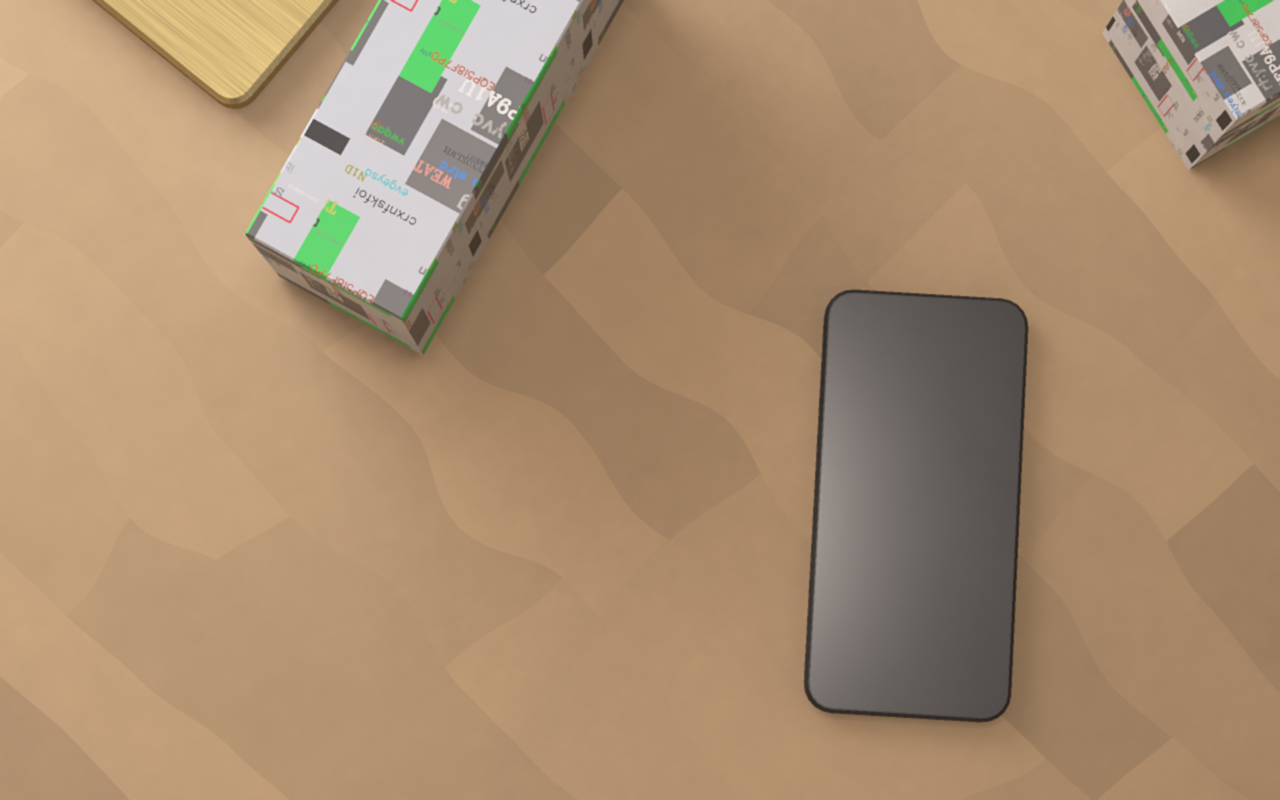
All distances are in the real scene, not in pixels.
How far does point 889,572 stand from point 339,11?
0.303 m

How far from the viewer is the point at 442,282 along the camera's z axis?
1050 mm

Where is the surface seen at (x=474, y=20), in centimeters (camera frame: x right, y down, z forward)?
(-5.8, -13.4, 101.9)

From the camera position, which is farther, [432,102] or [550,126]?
[550,126]

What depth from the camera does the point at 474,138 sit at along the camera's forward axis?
101.4cm

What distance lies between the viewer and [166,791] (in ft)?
3.552

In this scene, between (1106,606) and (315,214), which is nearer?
(315,214)

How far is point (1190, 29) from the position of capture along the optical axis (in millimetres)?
1019

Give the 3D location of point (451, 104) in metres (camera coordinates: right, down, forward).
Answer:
(-0.066, -0.104, 1.015)

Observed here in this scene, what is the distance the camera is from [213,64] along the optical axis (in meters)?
1.103

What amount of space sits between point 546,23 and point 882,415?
0.200 meters

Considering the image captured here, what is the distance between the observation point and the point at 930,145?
1.110 meters

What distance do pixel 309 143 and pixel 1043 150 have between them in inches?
11.33

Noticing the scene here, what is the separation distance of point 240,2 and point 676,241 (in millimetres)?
191

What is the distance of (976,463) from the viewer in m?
1.087

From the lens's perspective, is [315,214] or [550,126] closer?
[315,214]

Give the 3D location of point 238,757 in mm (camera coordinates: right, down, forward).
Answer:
(-151, 134, 1084)

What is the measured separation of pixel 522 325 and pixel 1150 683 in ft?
0.897

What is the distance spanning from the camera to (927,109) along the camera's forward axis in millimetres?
1111

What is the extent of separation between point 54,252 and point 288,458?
0.121m

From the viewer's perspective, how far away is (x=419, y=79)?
3.334 ft
